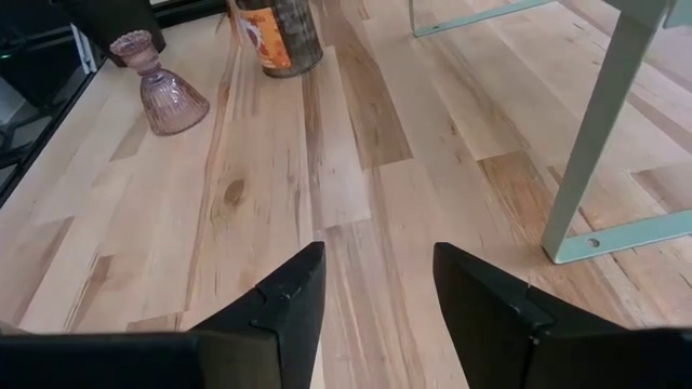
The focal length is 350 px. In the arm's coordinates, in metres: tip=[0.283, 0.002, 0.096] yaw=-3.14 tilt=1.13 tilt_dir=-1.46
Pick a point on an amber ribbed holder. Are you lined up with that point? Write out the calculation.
Amber ribbed holder: pixel (176, 107)
Going straight down, the gripper lands at: (419, 369)
Error right in the image ~ -0.221 m
Error up in the image ~ 0.263 m
Image right, in the arm's axes = (cos(yaw), sin(yaw)) = (cos(-3.14), sin(-3.14)) = (-1.000, -0.002)
Image up, in the arm's axes = (-sin(yaw), cos(yaw)) = (0.002, -1.000)
Move = error right * image right + error up * image up = -0.221 * (-1.000, -0.002) + 0.263 * (0.002, -1.000) = (0.222, -0.263) m
Goal = tip + move = (0.283, 0.002) + (0.222, -0.263) = (0.505, -0.261) m
Length of the move = sqrt(0.222**2 + (-0.263)**2) = 0.344 m
Lined up (within 0.02 m)? 0.344 >= 0.02, so no
